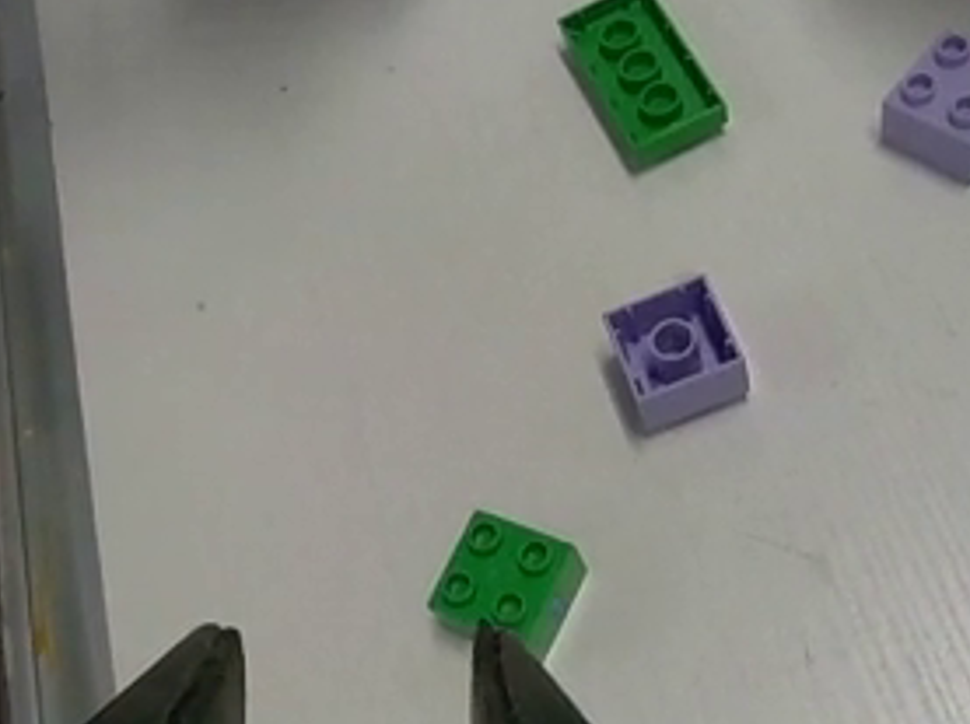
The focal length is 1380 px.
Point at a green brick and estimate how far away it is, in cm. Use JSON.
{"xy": [509, 575], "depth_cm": 37.6}
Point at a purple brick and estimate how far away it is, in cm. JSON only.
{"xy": [961, 103], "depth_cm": 38.9}
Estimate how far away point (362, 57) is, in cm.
49.4
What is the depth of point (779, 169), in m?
0.423
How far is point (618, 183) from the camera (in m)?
0.439
